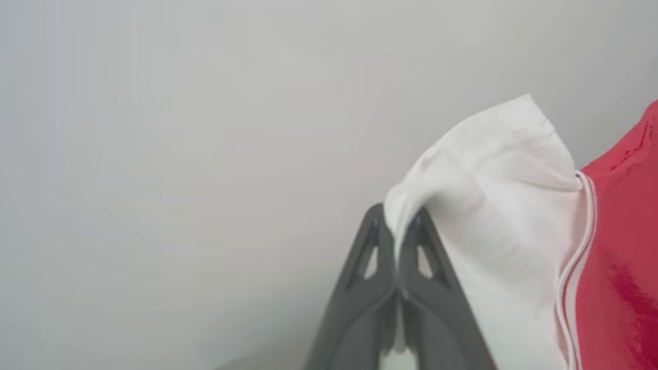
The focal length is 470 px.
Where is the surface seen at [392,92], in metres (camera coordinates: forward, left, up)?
(0.469, -0.065, 0.096)

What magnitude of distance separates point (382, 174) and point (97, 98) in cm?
28.8

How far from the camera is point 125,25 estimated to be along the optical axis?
0.403 metres

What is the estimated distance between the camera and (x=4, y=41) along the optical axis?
0.403m

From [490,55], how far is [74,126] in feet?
1.320

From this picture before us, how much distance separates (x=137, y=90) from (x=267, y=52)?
0.396 feet

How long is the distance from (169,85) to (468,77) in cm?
29.0

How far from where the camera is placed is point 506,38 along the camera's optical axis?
44.0cm

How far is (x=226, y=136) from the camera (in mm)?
482

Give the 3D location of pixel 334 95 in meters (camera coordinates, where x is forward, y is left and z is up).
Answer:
(0.464, -0.006, 0.090)

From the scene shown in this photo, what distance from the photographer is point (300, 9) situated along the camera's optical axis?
40.5 centimetres

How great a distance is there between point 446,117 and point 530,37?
0.396ft

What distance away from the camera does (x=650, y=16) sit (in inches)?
17.23

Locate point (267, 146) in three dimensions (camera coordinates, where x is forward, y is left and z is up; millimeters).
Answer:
(494, 61, 41)

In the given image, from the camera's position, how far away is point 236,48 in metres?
0.424

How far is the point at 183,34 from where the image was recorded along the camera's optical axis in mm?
412

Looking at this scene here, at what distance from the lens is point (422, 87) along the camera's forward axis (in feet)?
1.535
